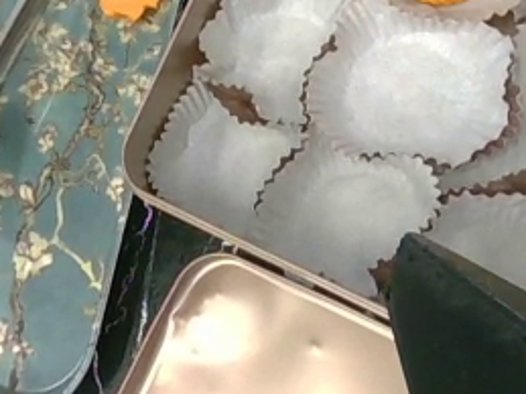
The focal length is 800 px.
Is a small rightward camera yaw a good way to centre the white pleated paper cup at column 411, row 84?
yes
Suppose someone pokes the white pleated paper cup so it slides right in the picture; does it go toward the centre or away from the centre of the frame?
away from the centre
